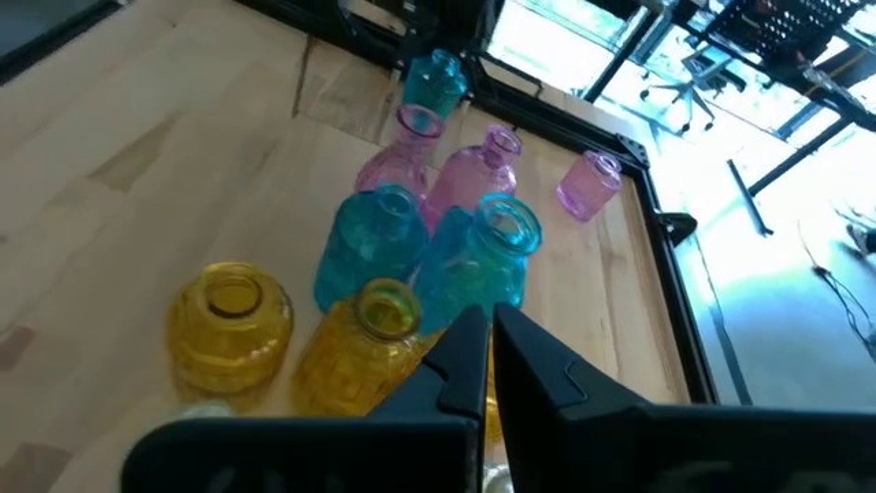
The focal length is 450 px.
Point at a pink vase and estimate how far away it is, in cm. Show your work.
Position in the image: (475, 175)
Endpoints: (429, 194), (520, 151)
Apparent size = √((520 - 429)² + (194 - 151)²) = 101 px
True size ≈ 8.0 cm
Distance = focal length · true size / apparent size = 450 · 8.0 / 101 = 35.6 cm
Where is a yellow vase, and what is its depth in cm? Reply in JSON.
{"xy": [229, 317], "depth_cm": 20.6}
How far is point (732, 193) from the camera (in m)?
3.041
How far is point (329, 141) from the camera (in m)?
0.436
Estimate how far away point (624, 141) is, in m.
0.763
